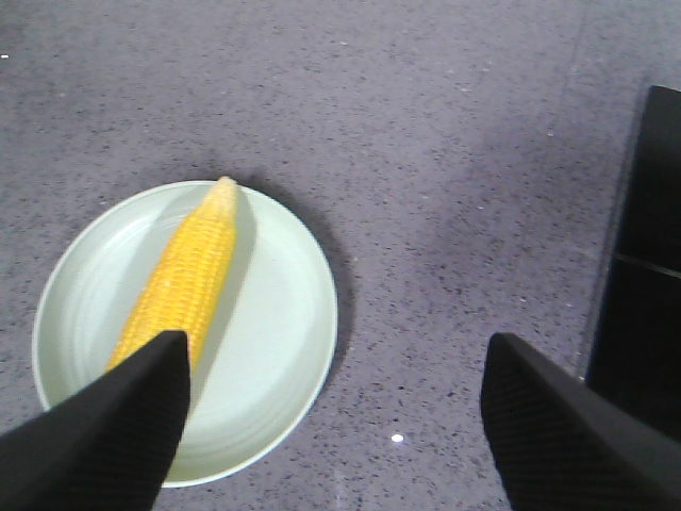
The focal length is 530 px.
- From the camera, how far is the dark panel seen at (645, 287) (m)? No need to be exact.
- Depth: 0.36 m.
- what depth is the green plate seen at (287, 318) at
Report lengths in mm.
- 355 mm from the camera.
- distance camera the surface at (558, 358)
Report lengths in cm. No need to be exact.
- Roughly 35 cm from the viewpoint.
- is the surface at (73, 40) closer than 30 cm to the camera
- No
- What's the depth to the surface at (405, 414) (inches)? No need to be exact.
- Around 13 in.
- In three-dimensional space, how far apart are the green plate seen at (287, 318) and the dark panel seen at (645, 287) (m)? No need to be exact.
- 0.24 m
